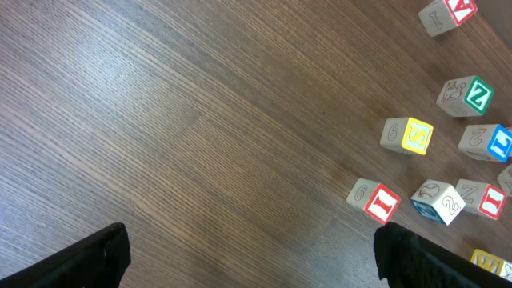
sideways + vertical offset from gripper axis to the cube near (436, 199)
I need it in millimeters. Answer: 177mm to the right, 88mm down
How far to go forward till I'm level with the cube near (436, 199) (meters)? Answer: 0.134m
